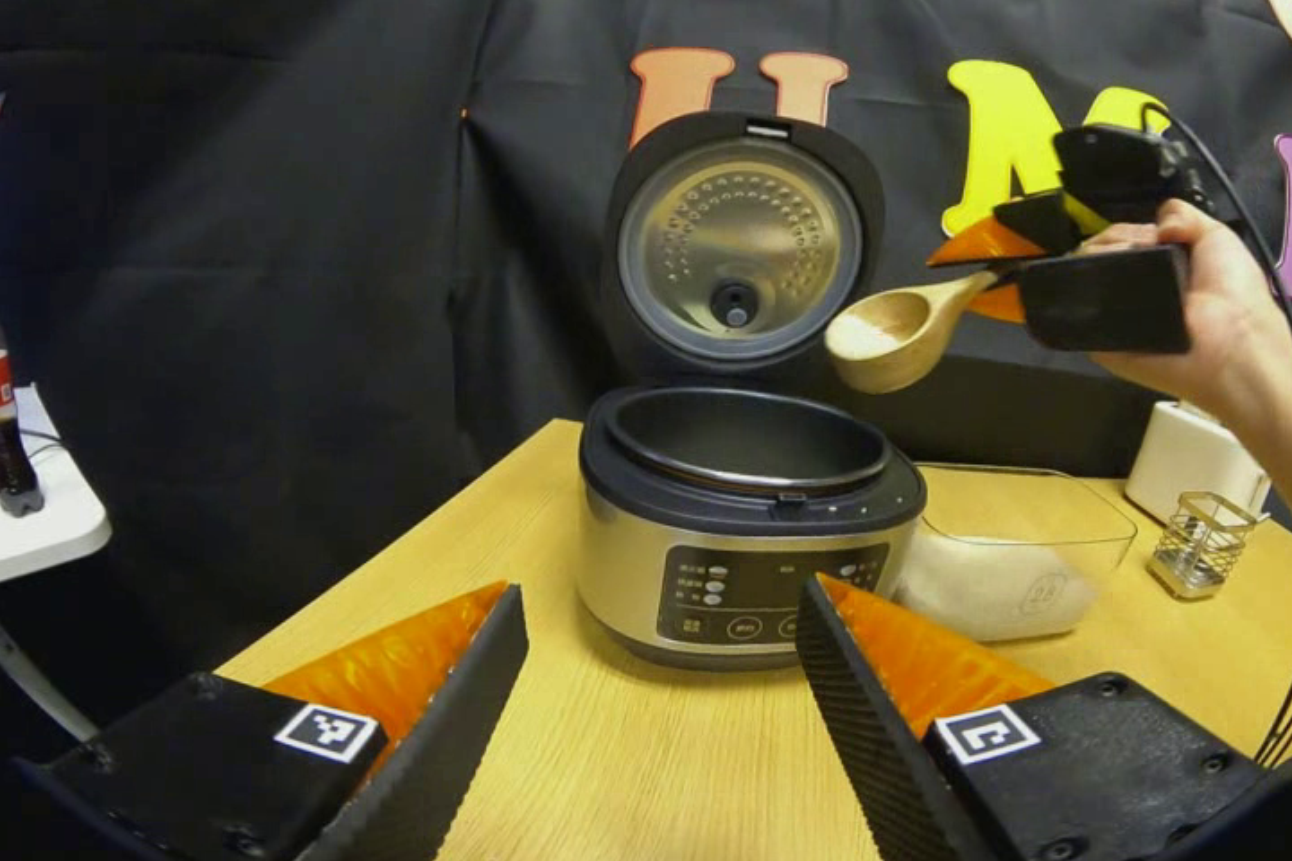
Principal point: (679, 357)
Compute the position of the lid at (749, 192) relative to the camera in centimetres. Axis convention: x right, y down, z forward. 4.9, -12.8, 38.1
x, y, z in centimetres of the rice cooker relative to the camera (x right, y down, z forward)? 3.8, 7.3, 26.2
